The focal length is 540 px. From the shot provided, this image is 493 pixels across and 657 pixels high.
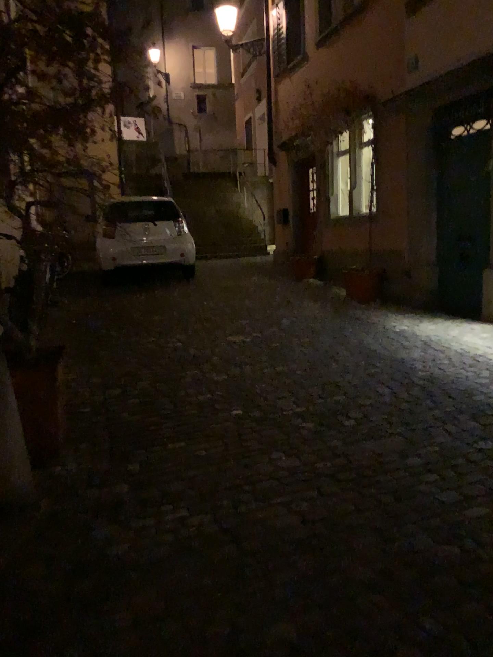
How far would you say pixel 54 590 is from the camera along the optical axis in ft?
6.57

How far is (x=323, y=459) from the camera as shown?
2871 mm

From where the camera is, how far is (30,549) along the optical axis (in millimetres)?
2258

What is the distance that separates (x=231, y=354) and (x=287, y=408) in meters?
1.32

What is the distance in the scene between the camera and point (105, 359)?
486cm

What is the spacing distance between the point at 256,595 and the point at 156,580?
384 mm

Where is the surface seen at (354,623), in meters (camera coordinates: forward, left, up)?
(1.74, -0.35, -0.96)

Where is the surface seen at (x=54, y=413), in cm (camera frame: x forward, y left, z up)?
(292, 103, -49)

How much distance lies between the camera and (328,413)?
3.47 m

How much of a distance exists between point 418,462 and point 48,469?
1.93 metres

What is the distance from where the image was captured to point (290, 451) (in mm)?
2994

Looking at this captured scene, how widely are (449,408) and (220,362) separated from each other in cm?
194

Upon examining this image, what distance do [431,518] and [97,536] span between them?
1.41m

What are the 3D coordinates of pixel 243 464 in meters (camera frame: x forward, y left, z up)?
(2.88, 0.01, -0.76)

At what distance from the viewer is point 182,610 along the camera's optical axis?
6.06 feet

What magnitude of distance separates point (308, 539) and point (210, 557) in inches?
15.6

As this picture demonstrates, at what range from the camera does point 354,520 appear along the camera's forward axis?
7.53 ft

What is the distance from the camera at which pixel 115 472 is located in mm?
2896
